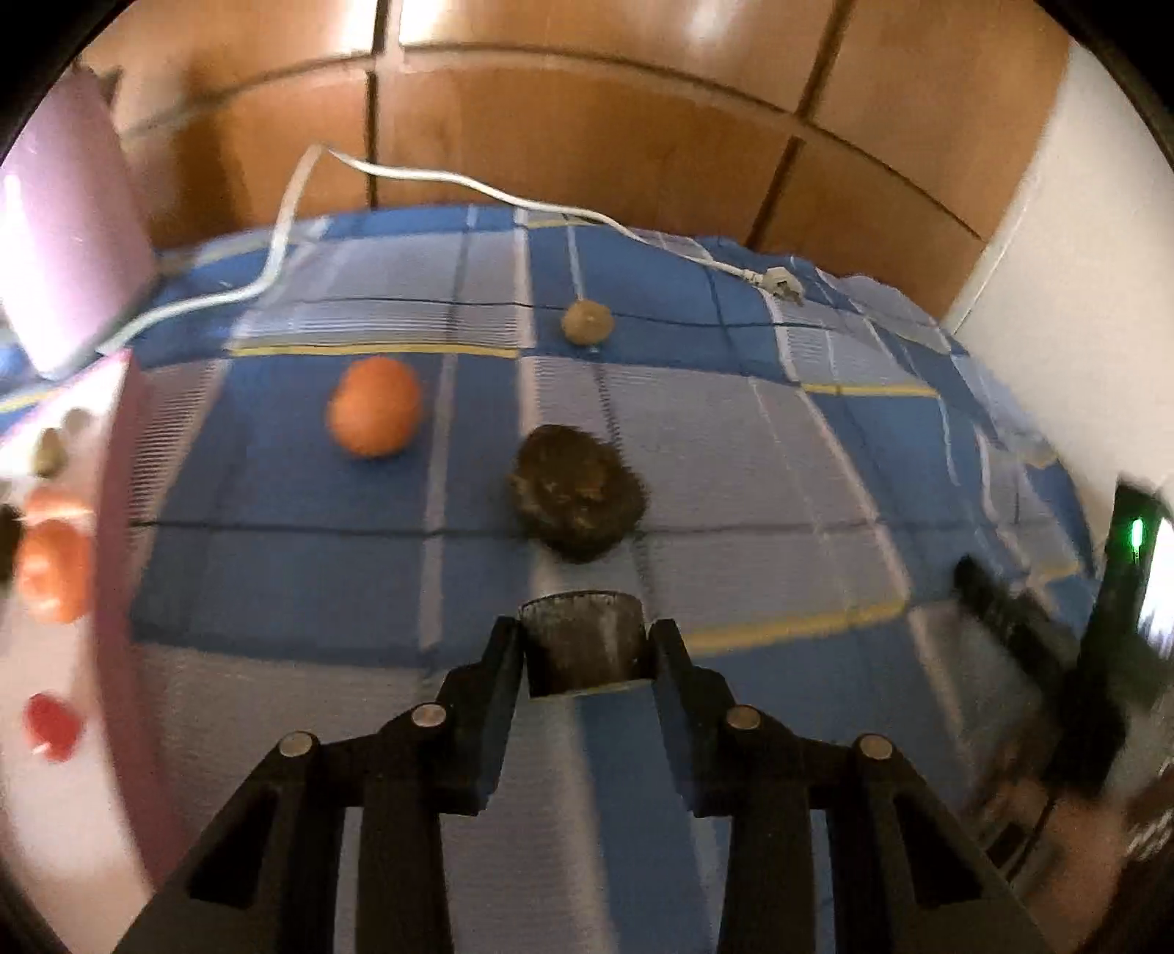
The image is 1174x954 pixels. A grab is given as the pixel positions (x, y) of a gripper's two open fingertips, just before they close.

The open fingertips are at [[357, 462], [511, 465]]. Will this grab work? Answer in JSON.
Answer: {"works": false, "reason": "finger_hits_object"}

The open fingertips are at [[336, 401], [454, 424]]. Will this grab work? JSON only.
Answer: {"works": true}

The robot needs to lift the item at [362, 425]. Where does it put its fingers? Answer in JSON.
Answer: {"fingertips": [[313, 445], [448, 412]]}

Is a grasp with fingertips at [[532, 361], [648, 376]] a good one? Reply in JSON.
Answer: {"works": false, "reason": "misses"}

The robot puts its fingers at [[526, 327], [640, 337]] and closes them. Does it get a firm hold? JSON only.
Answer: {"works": true}

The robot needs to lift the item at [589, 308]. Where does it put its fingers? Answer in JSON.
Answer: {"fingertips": [[522, 318], [647, 353]]}

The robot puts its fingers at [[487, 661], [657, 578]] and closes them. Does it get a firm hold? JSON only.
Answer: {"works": false, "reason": "misses"}

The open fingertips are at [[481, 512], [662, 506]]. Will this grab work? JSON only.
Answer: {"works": true}

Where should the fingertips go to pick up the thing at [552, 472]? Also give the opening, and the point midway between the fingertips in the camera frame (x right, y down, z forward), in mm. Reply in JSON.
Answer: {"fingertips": [[483, 478], [666, 534]], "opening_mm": 71, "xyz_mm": [-3, -2, 167]}

